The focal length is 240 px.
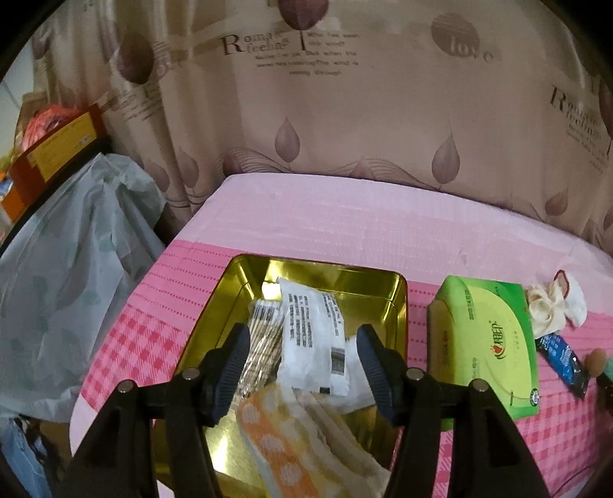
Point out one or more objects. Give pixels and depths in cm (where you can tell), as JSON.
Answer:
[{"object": "gold tin tray", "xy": [399, 307], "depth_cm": 20.5}, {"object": "cotton swab pack", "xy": [261, 337], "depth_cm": 20.6}, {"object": "pale plastic bag", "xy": [77, 268]}, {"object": "green tissue pack", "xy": [487, 345], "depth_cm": 13.0}, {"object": "beige printed curtain", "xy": [345, 115], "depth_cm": 32.4}, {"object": "orange-and-yellow dotted towel", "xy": [287, 448], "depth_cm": 11.8}]

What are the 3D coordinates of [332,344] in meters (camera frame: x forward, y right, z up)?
(0.176, 0.024, -0.064)

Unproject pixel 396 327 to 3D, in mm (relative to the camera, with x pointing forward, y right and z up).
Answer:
(201, 87, -60)

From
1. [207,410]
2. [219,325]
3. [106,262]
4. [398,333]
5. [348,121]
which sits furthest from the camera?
[106,262]

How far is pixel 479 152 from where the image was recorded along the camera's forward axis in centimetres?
27.9

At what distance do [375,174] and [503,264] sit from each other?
266 mm

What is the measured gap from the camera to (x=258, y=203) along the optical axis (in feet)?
1.266

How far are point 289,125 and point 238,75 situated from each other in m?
0.142

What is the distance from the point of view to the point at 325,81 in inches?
11.24

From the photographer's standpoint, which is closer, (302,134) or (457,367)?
(457,367)

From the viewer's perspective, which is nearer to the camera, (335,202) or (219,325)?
(219,325)

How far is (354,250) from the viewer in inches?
11.64

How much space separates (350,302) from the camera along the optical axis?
244 millimetres

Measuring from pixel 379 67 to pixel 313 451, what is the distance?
1.449ft

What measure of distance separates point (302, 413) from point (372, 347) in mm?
81

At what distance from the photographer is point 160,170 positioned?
1.378 feet

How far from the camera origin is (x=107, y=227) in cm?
49.6

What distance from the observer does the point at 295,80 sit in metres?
0.296
